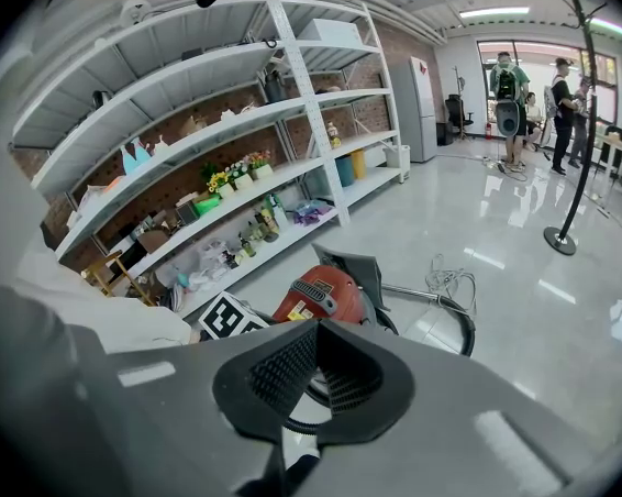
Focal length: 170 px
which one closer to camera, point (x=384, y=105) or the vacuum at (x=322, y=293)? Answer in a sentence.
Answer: Of point (x=384, y=105) and the vacuum at (x=322, y=293), the one in front from the camera's view is the vacuum at (x=322, y=293).
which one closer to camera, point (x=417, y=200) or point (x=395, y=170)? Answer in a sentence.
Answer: Of point (x=417, y=200) and point (x=395, y=170), the one in front from the camera's view is point (x=417, y=200).
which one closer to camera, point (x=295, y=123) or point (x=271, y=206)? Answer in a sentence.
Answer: Of point (x=295, y=123) and point (x=271, y=206), the one in front from the camera's view is point (x=271, y=206).
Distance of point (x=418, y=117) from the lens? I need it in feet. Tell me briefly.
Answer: In camera coordinates, point (x=418, y=117) has a depth of 5.2 ft.
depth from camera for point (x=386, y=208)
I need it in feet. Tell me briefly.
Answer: The camera is separated from point (x=386, y=208) by 4.5 ft.
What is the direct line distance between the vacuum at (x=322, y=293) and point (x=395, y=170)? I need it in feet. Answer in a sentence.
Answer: Measured point to point, the vacuum at (x=322, y=293) and point (x=395, y=170) are 5.7 ft apart.
